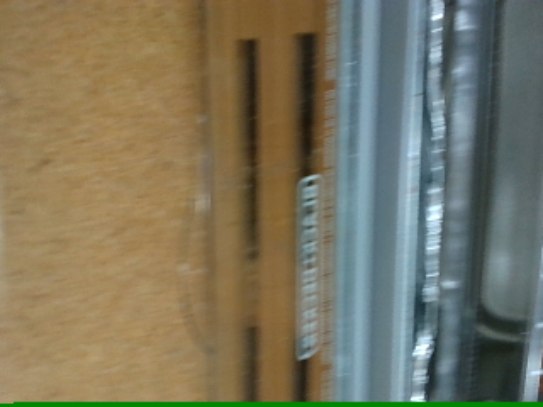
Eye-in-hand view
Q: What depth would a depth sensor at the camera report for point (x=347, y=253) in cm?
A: 19.5 cm
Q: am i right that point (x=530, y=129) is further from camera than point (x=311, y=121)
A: yes
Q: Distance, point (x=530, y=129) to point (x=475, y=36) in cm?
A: 12.5 cm
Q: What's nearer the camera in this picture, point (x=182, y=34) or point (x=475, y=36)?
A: point (x=182, y=34)
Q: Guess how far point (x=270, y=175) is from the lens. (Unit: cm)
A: 20.6 cm
